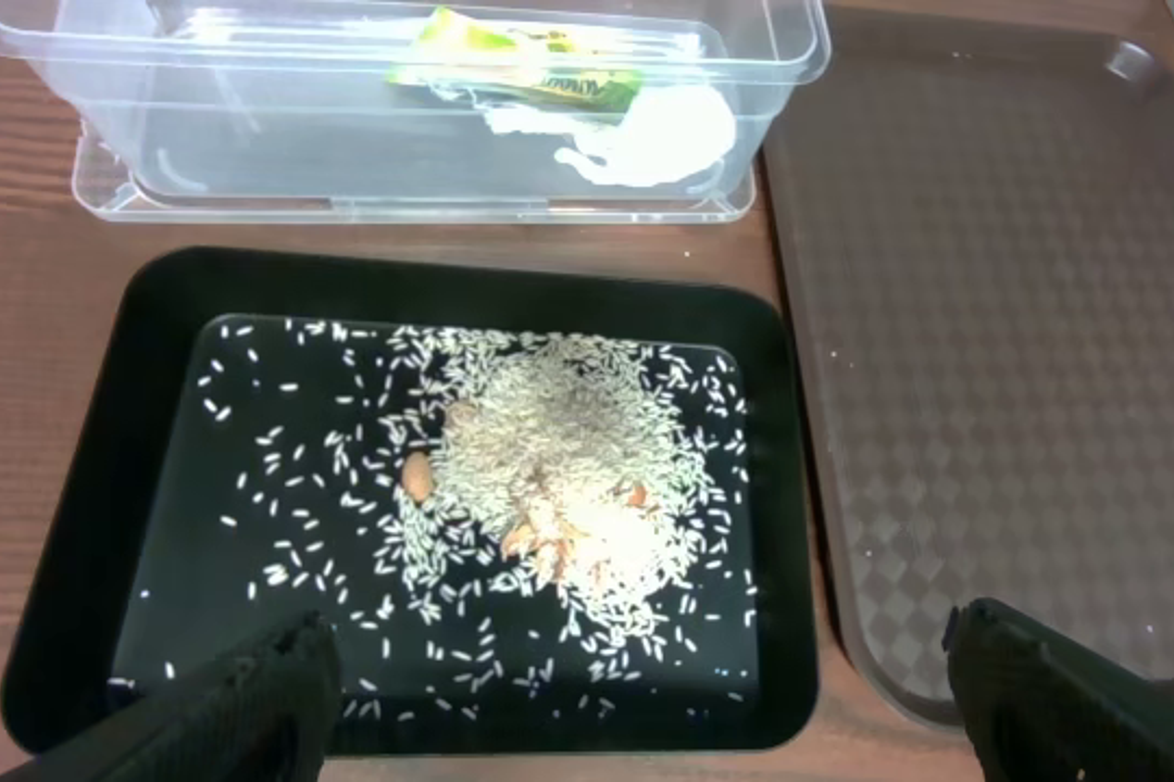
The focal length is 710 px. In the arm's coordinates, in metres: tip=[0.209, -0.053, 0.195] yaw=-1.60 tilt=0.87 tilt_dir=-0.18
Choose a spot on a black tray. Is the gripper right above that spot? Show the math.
Black tray: at (127, 609)
Where the gripper would land: (544, 675)
Gap right in the image ≈ -0.158 m
Gap up in the image ≈ 0.020 m
Image right, in the arm's axes = (cos(yaw), sin(yaw)) = (cos(-1.60), sin(-1.60)) = (-0.029, -1.000)
Image up, in the arm's axes = (-sin(yaw), cos(yaw)) = (1.000, -0.029)
Move = gap right × image right + gap up × image up = -0.158 × (-0.029, -1.000) + 0.020 × (1.000, -0.029) = (0.025, 0.157) m
New position = tip + move = (0.209, -0.053) + (0.025, 0.157) = (0.234, 0.104) m
Length of the move = √(0.025² + 0.157²) = 0.159 m
Lined up (within 0.02 m)? 0.159 ≥ 0.02, so no
